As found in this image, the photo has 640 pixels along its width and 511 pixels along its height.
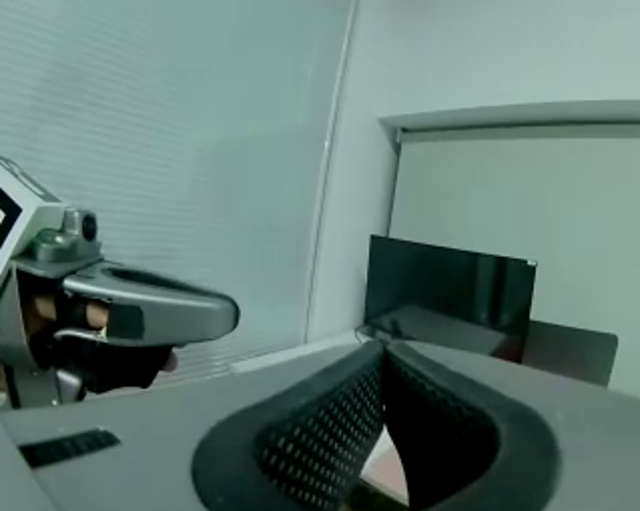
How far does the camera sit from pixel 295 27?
3.373 feet

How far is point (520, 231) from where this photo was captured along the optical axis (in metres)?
1.070

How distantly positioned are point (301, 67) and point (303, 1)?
1.016 ft

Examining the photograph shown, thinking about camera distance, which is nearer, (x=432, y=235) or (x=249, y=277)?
(x=249, y=277)

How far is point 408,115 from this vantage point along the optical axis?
4.203ft

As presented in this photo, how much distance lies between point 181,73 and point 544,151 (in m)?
1.391

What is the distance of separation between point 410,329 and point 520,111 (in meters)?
0.982

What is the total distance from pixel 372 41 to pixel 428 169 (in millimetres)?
741

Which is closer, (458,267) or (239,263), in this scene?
(458,267)

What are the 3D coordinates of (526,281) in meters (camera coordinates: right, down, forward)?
(0.589, 0.101, 0.763)

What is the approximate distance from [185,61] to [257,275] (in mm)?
791

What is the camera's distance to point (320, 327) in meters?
1.434

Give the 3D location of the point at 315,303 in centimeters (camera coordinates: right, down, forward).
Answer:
(-2.0, 21.6, 139.2)

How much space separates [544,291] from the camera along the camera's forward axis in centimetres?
101.5

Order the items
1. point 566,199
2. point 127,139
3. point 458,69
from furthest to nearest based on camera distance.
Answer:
point 458,69 → point 566,199 → point 127,139

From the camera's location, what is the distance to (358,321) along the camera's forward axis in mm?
1586

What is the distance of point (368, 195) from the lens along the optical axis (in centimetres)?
146.7

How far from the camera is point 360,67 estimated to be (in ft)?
4.160

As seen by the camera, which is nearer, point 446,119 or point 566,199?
point 566,199

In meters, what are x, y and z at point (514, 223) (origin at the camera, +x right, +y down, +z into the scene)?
(0.797, -0.105, 1.085)

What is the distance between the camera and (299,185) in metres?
1.229

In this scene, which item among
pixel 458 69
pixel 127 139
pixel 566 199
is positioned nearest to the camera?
pixel 127 139

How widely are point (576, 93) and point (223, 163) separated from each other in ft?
4.328
